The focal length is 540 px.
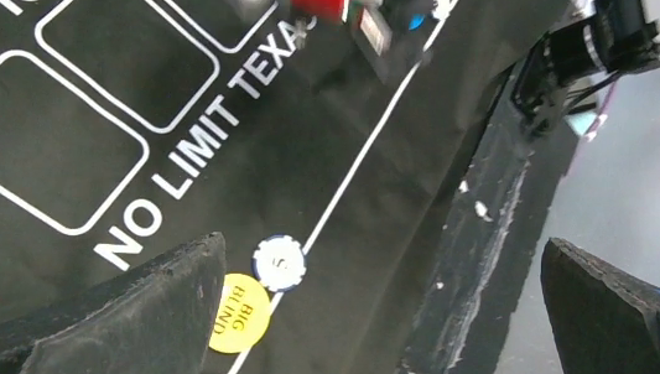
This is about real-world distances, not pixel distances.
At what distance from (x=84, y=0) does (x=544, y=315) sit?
47.9 cm

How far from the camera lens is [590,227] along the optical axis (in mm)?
595

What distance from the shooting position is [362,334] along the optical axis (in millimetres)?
412

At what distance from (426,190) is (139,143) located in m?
0.239

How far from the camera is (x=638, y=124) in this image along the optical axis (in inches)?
27.32

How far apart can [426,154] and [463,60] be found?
11.6cm

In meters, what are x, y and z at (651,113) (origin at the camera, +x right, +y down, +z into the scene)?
(0.463, -0.106, 0.719)

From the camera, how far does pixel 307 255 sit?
0.397 m

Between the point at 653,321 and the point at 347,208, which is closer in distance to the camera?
the point at 653,321

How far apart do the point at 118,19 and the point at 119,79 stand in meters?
0.040

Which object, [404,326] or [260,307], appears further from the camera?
[404,326]

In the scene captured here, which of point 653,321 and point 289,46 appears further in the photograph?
point 289,46

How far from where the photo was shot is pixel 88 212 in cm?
32.6

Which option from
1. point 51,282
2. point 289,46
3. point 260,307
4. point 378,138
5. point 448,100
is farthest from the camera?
point 448,100

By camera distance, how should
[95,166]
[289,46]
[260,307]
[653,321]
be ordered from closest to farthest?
[653,321]
[95,166]
[260,307]
[289,46]

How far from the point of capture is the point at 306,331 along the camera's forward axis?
38.7 centimetres

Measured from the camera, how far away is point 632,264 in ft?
2.073

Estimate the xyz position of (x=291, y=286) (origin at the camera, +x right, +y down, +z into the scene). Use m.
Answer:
(-0.026, 0.070, 0.385)

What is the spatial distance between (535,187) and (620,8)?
196 millimetres

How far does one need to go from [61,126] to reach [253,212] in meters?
0.127

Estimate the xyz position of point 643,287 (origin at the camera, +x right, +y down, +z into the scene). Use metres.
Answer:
(0.061, 0.020, 0.098)

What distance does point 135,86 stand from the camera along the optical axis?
35.1cm

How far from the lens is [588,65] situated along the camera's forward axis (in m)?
0.546
